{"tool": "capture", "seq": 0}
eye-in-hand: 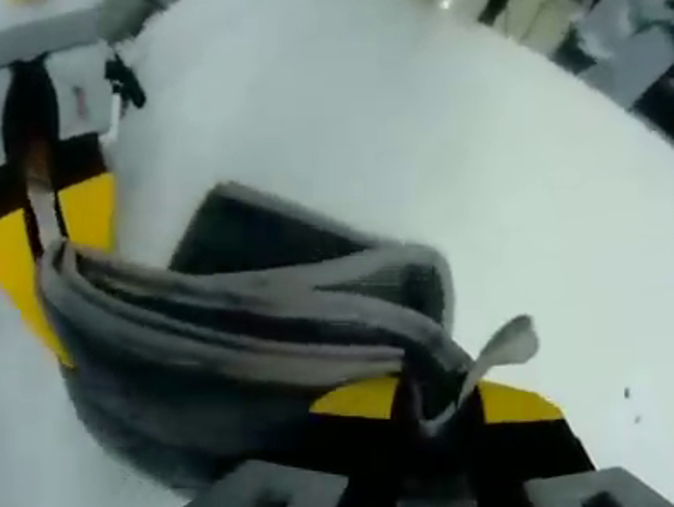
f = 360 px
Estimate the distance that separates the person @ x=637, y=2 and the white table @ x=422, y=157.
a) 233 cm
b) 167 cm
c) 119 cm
a) 233 cm
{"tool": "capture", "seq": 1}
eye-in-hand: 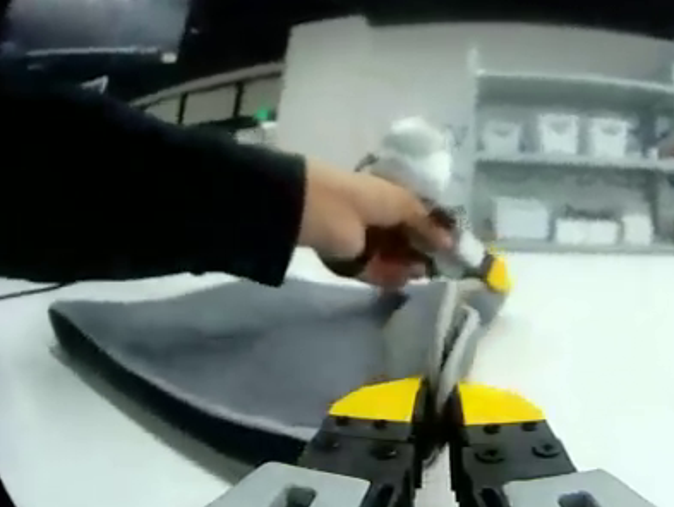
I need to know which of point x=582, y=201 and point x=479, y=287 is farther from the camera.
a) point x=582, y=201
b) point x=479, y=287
a) point x=582, y=201
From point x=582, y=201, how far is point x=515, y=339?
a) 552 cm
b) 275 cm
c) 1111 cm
b) 275 cm
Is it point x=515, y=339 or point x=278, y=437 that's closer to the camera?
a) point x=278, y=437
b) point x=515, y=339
a) point x=278, y=437
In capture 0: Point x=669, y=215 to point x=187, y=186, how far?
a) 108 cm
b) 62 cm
b) 62 cm
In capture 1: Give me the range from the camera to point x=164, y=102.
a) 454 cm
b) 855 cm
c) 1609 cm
a) 454 cm
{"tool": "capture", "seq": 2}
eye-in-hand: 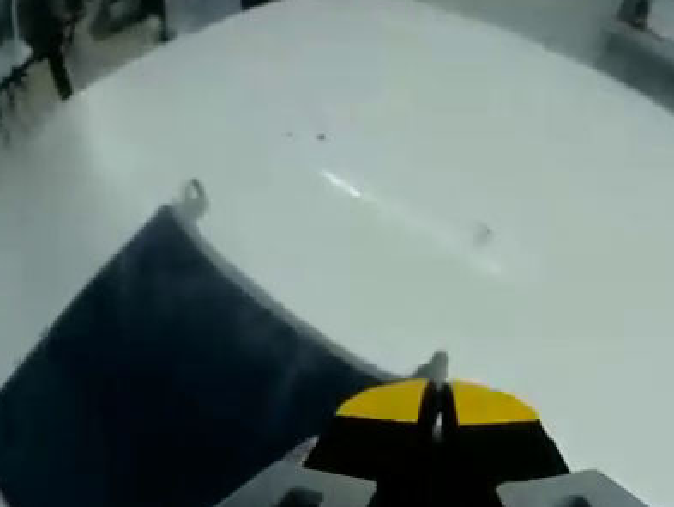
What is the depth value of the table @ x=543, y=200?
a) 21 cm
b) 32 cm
b) 32 cm
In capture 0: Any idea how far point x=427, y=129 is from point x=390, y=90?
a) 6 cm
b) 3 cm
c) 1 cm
a) 6 cm
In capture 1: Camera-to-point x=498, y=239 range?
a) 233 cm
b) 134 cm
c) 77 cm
a) 233 cm
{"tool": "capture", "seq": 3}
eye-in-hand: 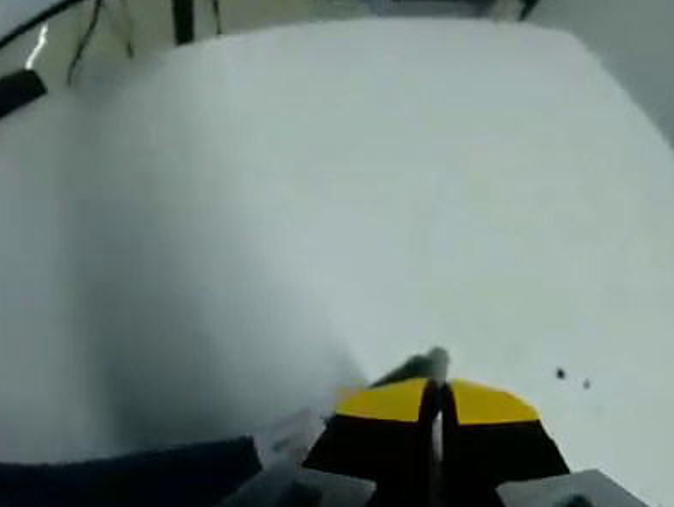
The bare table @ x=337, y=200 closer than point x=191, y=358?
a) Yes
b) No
b) No
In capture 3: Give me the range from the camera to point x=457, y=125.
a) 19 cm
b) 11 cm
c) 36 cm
c) 36 cm
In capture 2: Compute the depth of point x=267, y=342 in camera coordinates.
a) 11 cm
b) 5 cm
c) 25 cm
c) 25 cm
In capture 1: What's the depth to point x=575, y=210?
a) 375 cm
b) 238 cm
b) 238 cm
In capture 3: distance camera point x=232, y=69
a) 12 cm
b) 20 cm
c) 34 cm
c) 34 cm
